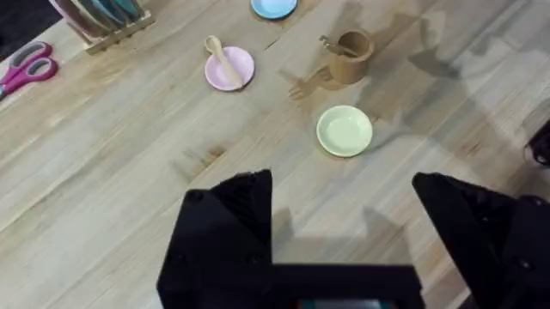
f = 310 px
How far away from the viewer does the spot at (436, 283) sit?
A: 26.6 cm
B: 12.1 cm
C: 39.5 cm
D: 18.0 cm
C
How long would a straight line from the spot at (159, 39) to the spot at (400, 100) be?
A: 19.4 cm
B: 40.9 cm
B
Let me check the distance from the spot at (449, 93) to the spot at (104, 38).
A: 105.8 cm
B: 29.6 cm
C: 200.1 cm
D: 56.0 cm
D
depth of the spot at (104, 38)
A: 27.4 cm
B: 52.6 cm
B
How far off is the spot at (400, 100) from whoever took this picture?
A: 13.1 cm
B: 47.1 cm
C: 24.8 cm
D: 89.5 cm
B
